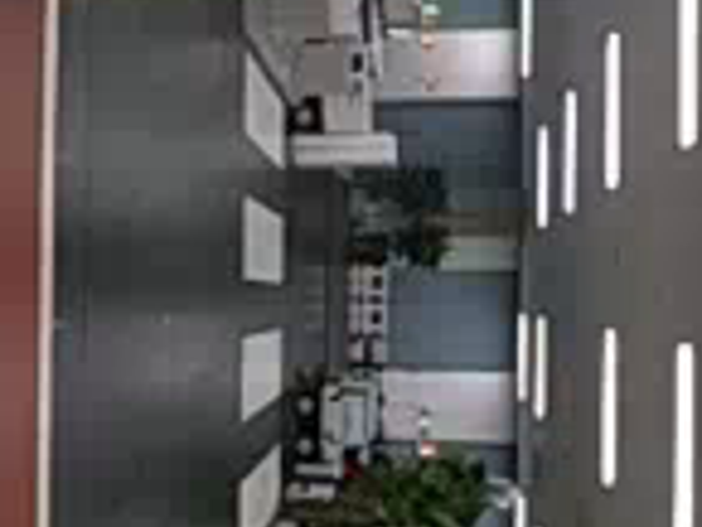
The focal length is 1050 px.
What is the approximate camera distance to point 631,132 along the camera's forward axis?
831.7 centimetres

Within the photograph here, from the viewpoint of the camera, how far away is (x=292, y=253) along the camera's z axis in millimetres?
9352

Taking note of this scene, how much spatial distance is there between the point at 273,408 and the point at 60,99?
5149 mm

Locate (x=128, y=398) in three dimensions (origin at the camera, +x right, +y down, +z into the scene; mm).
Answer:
(-889, 538, 4084)

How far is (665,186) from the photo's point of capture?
7.22 m

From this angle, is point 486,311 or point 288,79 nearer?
point 288,79

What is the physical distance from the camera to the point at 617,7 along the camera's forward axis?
8866mm

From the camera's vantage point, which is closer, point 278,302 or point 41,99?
point 41,99

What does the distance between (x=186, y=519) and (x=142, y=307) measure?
1.33 meters

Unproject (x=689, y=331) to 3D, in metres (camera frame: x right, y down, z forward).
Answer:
(1.979, 0.407, 6.512)

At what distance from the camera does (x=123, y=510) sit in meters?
4.03

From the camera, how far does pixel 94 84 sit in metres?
3.65

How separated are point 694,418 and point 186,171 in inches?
131.95

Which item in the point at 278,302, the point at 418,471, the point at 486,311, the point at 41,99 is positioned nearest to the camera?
the point at 41,99

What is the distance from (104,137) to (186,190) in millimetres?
1348

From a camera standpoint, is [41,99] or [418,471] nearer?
[41,99]

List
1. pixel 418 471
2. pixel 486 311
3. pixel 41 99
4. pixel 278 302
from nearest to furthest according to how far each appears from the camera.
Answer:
1. pixel 41 99
2. pixel 278 302
3. pixel 418 471
4. pixel 486 311

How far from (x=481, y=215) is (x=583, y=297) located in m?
2.62

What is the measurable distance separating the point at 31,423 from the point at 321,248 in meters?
9.07

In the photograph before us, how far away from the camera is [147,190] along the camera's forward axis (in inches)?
172.20

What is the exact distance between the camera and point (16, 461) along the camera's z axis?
2900 mm

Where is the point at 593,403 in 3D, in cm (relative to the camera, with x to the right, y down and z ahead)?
(217.4, 129.5, 994.9)

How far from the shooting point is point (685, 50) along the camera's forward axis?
265.18 inches
